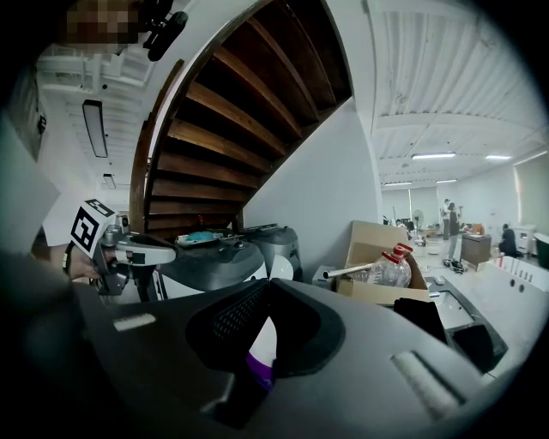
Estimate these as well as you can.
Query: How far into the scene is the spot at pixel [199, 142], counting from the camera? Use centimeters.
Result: 82.4
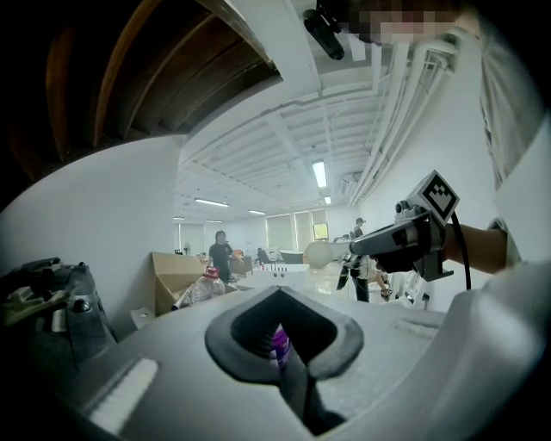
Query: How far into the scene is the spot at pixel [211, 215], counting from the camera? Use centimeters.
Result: 483.8
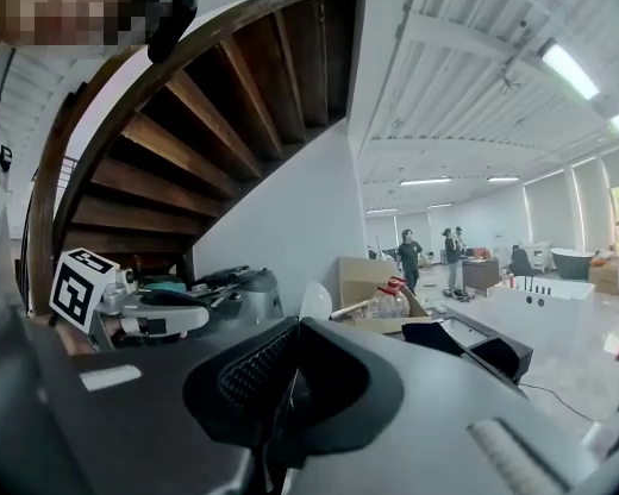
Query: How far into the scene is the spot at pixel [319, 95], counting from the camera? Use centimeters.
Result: 110.4
